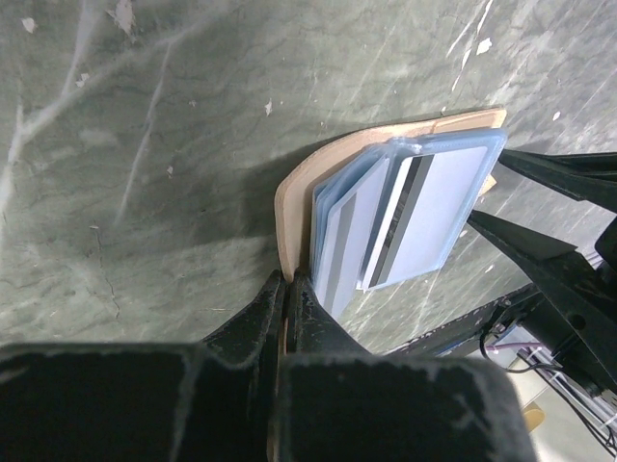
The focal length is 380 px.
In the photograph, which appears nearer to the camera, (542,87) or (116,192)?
(116,192)

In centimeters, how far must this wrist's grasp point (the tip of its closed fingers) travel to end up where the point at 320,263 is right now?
0.8

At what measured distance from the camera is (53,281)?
0.403 feet

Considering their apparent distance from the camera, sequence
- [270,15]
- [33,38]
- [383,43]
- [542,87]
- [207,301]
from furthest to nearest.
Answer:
[542,87] → [207,301] → [383,43] → [270,15] → [33,38]

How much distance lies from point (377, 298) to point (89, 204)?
19.8 centimetres

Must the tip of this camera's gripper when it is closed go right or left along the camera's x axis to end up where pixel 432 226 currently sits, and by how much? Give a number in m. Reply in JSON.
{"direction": "right", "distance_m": 0.066}

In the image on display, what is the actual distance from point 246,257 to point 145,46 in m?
0.09

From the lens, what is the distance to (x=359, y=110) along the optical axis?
0.15 meters

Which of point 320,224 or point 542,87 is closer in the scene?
point 320,224

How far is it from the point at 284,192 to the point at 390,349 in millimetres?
254

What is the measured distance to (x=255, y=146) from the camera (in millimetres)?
133

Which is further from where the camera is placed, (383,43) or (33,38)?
(383,43)

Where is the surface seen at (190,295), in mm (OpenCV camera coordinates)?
(-50, 26, 162)

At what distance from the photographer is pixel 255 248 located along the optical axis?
16.5 centimetres

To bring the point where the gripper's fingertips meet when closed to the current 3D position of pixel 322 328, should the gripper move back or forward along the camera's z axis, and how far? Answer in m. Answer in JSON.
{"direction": "back", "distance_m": 0.062}

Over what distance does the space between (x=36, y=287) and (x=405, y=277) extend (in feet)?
0.60

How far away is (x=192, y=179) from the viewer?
12.7 cm

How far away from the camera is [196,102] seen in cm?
11.2

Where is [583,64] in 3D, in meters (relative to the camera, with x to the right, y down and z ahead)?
(0.161, -0.099, 0.218)

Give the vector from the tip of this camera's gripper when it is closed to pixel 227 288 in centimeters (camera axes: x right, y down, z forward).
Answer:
(-3.8, 0.6, 2.2)

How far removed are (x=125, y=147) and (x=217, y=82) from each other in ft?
0.11

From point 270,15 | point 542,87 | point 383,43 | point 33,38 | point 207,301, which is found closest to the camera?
point 33,38

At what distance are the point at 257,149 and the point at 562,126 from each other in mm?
230

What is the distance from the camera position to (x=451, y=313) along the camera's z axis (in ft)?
1.25

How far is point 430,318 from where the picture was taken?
0.35 meters

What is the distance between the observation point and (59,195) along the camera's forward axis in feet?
0.35

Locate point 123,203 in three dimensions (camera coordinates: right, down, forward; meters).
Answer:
(-0.058, -0.010, 0.119)
